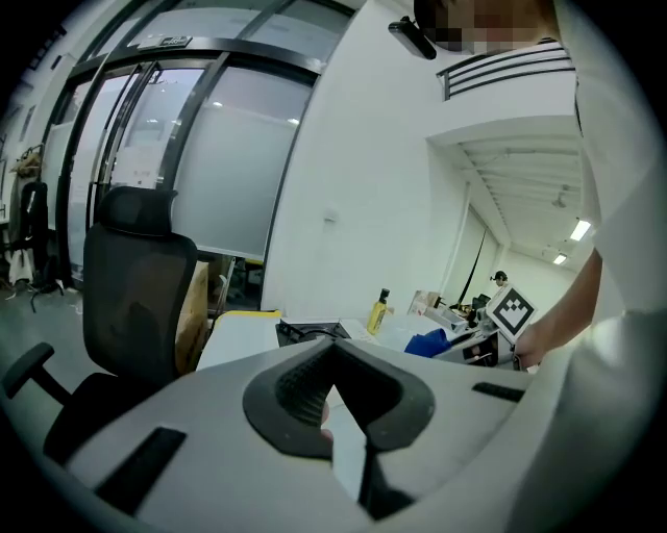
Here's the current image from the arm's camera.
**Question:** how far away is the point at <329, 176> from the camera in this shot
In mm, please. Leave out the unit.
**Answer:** 1035

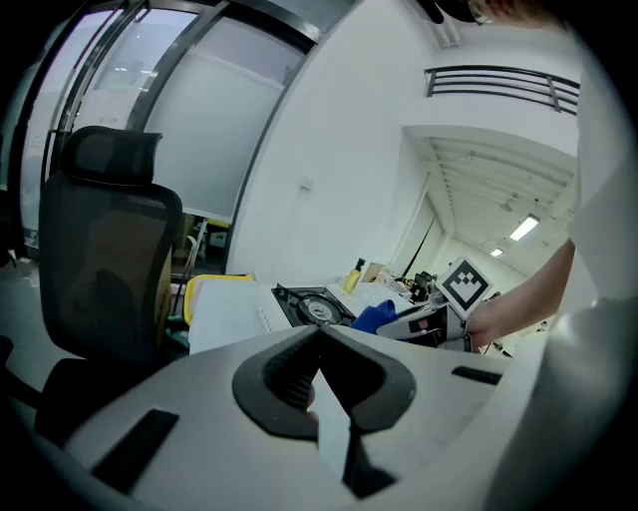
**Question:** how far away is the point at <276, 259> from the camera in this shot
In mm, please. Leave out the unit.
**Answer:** 1184

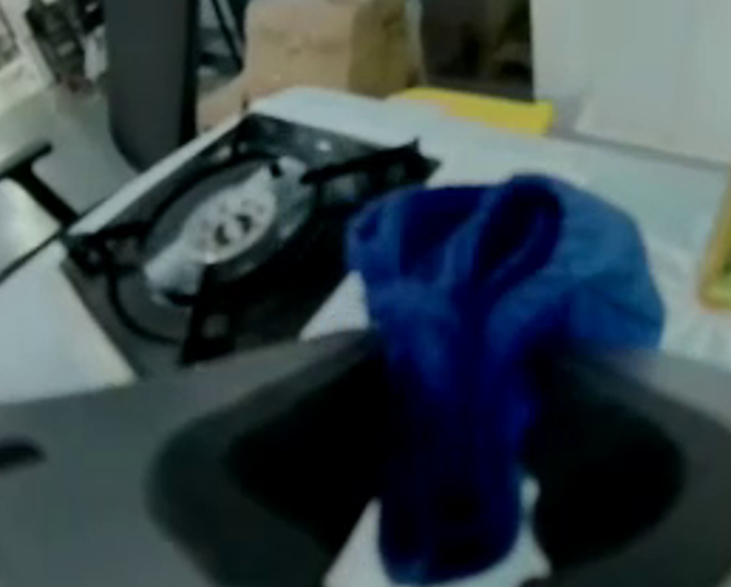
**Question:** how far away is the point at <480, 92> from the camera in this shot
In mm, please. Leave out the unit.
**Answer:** 1582

